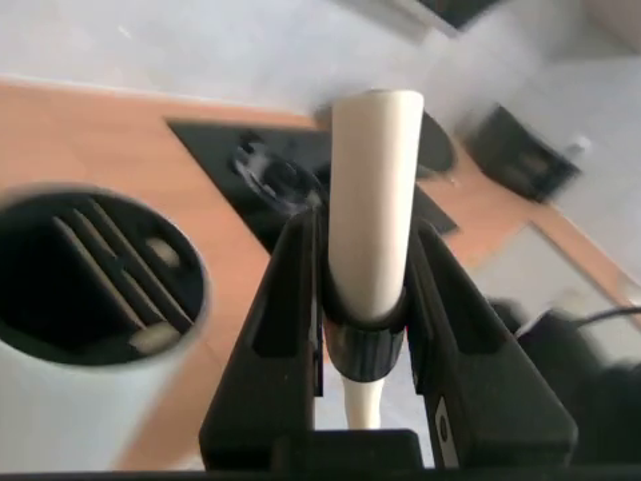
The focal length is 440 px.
How far away from the viewer does point column 144, row 165 sit? (Unit: centimeters) Round it. Say it as you would aloud. -> sixty-seven centimetres
Tell me how far into the scene point column 629, row 241 sits, measured from the camera. (Unit: centimeters) Round it. Say it as you would aloud. -> one hundred eighty centimetres
Depth estimate for point column 613, row 112, please. (Unit: centimeters) Round it. Say it as you would aloud. -> one hundred seventy-seven centimetres
Estimate the distance from the camera to point column 577, row 219. (Unit: centimeters) Round it. Say it as you would aloud. -> one hundred ninety centimetres
Is point column 497, row 135 or is point column 22, row 19 the farther one from the camera? -> point column 497, row 135
